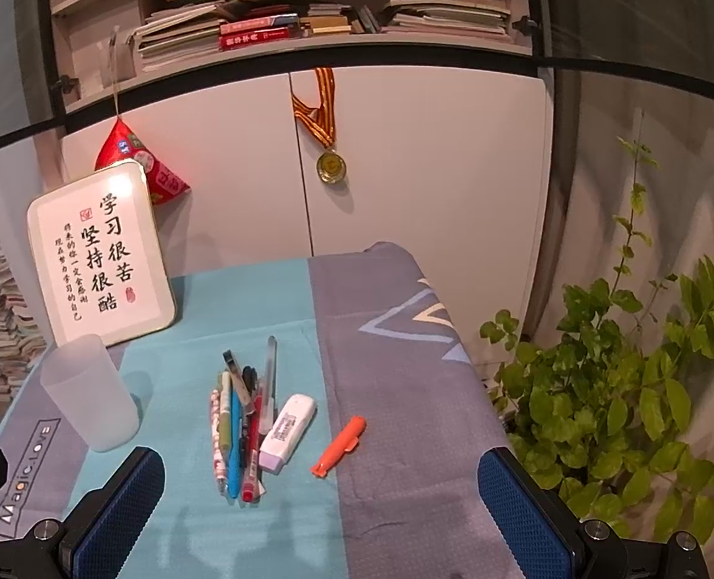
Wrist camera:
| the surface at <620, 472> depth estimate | 17.2 in. |
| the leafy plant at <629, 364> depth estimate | 18.9 in. |
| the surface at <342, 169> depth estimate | 27.4 in. |
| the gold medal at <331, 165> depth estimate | 27.4 in. |
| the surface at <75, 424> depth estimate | 10.1 in. |
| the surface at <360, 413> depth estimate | 12.9 in. |
